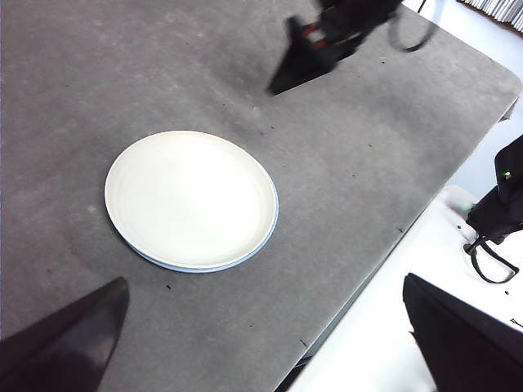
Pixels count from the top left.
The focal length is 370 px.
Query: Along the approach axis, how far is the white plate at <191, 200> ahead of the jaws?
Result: In the pointing direction, the distance still to close between the jaws and the white plate at <191, 200> is 13.3 in.
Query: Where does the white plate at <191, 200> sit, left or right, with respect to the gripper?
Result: In this image, the white plate at <191, 200> sits on the gripper's left.
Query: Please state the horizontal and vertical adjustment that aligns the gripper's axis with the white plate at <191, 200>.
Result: To line the gripper up with the white plate at <191, 200> in its own frame, it should move 3.9 in to the left and 3.9 in down.
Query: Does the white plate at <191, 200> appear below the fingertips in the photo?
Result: No.
